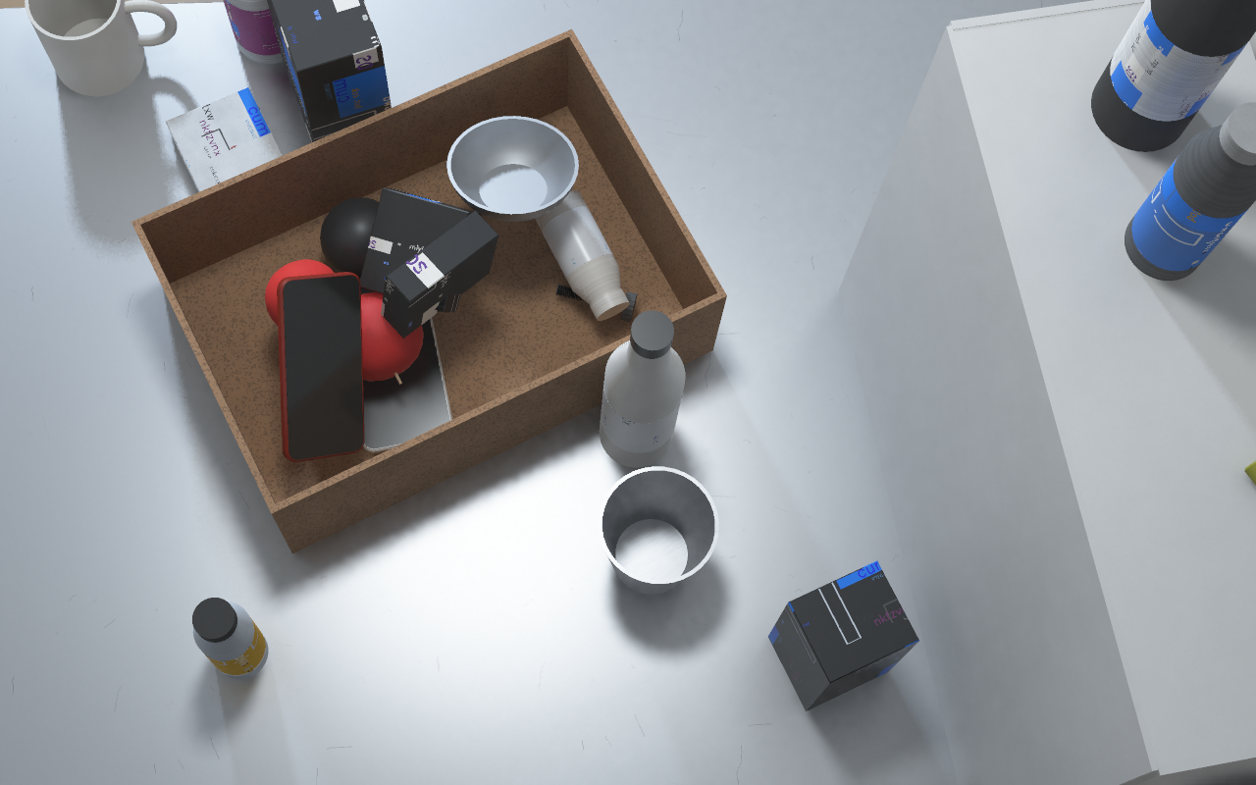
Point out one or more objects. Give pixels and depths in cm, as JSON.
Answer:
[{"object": "box", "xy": [331, 62], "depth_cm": 139.3}]

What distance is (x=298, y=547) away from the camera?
1.426m

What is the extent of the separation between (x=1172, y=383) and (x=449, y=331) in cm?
64.4

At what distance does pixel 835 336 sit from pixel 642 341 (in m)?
0.305

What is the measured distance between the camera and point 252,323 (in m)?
1.493

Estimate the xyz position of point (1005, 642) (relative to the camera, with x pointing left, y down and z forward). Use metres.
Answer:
(-0.252, 0.167, 1.213)

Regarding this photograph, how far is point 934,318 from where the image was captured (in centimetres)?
125.5

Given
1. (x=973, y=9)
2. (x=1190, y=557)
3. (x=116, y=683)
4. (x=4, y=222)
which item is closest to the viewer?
(x=1190, y=557)

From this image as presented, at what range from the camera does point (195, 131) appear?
1522 millimetres

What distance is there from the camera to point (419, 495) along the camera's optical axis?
4.774ft

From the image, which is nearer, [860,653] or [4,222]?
[860,653]

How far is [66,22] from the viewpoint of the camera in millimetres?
1561

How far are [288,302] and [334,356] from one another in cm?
5.8

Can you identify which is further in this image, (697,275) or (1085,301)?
(697,275)

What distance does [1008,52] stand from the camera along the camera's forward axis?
3.677 ft

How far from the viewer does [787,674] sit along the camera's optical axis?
4.656 feet

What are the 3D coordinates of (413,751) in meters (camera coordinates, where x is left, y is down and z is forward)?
(0.164, 0.274, 1.388)

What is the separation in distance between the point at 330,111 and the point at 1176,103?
696 millimetres
